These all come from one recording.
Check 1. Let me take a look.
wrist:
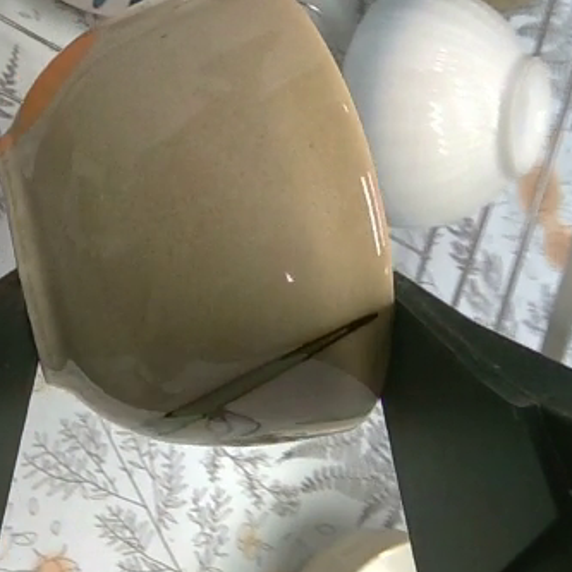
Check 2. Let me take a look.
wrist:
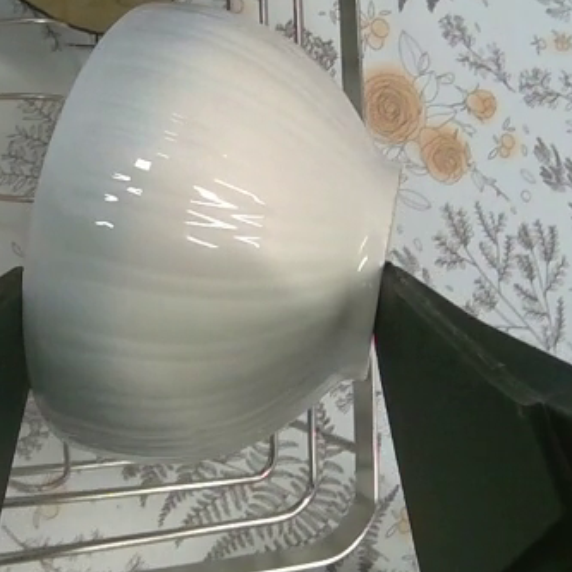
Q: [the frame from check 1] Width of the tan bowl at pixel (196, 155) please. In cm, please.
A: 7.0 cm
